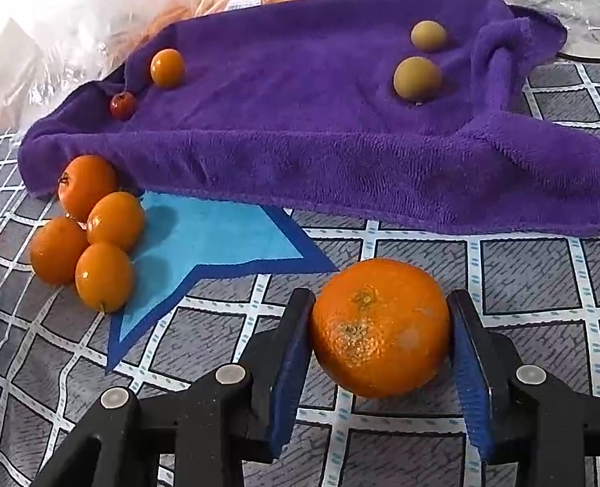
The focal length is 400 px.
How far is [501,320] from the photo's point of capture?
12.2cm

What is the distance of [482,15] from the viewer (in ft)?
0.76

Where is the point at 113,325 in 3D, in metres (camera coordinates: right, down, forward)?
(-0.090, 0.040, 0.171)

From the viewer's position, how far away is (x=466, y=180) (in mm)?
137

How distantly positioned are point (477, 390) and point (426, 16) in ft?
0.93

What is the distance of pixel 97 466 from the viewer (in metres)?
0.06

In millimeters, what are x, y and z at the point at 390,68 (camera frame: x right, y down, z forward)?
(58, -117, 239)

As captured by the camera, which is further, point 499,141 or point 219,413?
point 499,141

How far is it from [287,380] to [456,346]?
0.149 feet

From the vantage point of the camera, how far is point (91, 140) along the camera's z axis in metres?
0.22

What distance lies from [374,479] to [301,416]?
0.105 ft

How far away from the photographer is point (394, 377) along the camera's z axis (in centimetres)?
9.5

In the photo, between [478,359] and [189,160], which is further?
[189,160]

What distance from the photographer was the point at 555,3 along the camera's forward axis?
25.4cm

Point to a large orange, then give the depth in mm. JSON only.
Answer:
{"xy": [379, 327], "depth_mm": 96}

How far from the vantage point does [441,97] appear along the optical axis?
0.20 m

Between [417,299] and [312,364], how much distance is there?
0.05 m

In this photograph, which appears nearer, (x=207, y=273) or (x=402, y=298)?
(x=402, y=298)
